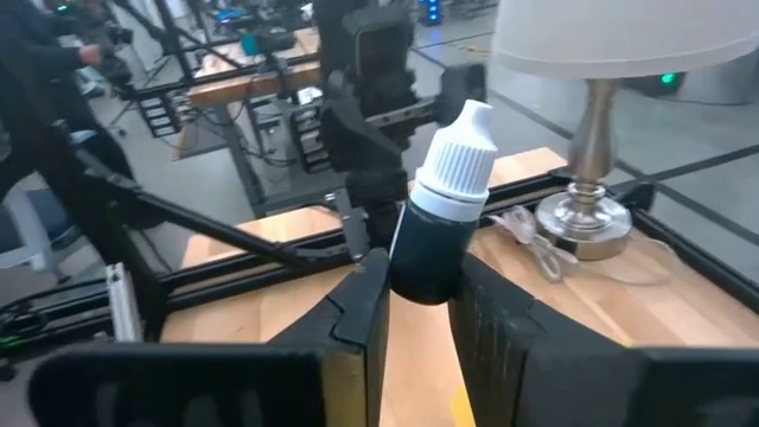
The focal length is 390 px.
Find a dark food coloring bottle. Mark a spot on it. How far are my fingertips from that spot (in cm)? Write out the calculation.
Where the fingertips would meet: pixel (415, 277), depth ≈ 10.9 cm
Dark food coloring bottle: pixel (441, 222), depth ≈ 8.8 cm
Ahead = object depth - fingertip depth = 8.8 - 10.9 = -2.1 cm
Right of the fingertips ≈ 0.4 cm
Down from the fingertips ≈ -1.6 cm
Total distance = √(ahead² + right² + down²) = √((-2.1)² + 0.4² + (-1.6)²) = 2.7 cm
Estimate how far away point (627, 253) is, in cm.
54.0
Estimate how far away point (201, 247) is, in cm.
69.1
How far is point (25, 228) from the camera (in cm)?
124.7
